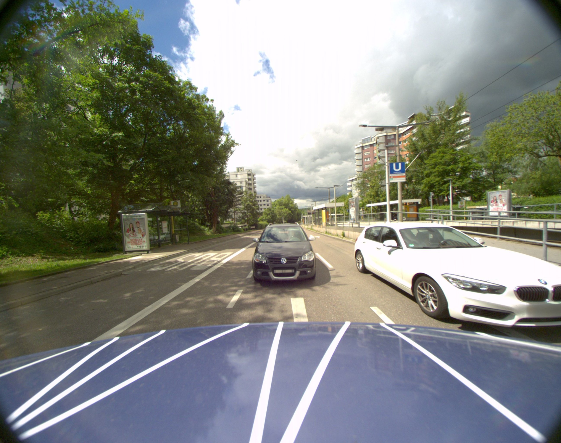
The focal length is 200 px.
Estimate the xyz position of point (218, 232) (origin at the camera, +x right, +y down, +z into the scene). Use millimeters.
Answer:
(-9414, 1326, 29539)

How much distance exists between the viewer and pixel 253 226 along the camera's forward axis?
48.5 meters

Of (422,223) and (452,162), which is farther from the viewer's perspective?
(452,162)

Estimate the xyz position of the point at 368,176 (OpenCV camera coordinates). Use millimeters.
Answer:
(30387, -16449, 68791)

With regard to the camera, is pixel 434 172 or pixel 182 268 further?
pixel 434 172

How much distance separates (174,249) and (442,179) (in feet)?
154

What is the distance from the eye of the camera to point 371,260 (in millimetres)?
4699

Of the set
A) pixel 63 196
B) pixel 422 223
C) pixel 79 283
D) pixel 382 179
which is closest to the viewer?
pixel 79 283

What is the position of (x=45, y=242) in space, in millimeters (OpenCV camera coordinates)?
(-13551, 1096, 11316)

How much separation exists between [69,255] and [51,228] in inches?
174

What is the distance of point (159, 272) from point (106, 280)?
4.79 ft

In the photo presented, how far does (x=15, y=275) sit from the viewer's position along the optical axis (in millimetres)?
6901

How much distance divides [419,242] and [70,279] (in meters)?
10.2

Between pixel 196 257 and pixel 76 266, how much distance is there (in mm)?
4546

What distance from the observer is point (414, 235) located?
13.6 feet

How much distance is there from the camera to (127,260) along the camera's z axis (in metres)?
9.33

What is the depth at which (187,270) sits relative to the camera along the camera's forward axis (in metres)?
7.47

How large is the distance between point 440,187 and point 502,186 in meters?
10.3

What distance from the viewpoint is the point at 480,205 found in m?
25.9

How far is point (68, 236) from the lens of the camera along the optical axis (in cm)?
1238

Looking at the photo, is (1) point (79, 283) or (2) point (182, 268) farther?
(2) point (182, 268)

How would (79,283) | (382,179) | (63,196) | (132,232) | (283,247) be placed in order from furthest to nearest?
(382,179) → (132,232) → (63,196) → (79,283) → (283,247)

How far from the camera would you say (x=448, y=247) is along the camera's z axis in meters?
4.11
